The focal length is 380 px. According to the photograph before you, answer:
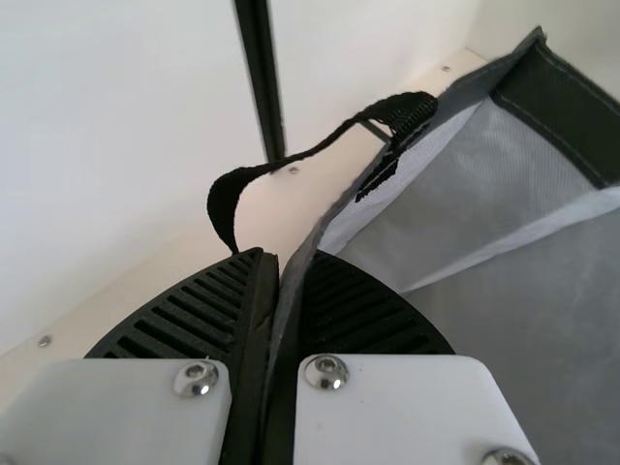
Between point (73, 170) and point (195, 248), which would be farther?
point (195, 248)

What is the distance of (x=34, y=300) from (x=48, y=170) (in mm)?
199

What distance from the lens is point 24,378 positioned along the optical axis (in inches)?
19.05

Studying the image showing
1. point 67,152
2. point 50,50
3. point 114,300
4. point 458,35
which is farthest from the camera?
point 458,35

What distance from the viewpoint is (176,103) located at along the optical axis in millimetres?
418

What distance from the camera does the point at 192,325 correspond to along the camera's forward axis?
0.289ft

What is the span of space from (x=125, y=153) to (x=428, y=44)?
55.5 centimetres

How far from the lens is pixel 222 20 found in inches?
15.27

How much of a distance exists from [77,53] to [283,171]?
35.4 cm

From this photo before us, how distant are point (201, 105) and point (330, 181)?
251 mm

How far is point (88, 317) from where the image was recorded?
52.1cm

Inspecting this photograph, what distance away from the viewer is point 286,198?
0.609 metres

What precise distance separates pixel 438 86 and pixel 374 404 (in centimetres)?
76.5

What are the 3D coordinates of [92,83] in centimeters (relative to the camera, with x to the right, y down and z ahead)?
(-20.0, -13.1, 34.4)

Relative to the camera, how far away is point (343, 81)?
23.26 inches

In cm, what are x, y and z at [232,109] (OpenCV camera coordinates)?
(-9.9, -14.8, 47.9)

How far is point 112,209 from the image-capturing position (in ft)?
1.501

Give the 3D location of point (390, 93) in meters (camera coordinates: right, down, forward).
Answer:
(0.152, -0.251, 0.711)

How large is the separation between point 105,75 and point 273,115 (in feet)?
0.771

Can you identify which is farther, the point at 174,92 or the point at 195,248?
the point at 195,248

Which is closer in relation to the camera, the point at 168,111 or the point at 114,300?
the point at 168,111

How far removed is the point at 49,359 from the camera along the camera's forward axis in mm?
495

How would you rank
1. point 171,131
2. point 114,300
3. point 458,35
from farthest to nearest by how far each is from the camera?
1. point 458,35
2. point 114,300
3. point 171,131
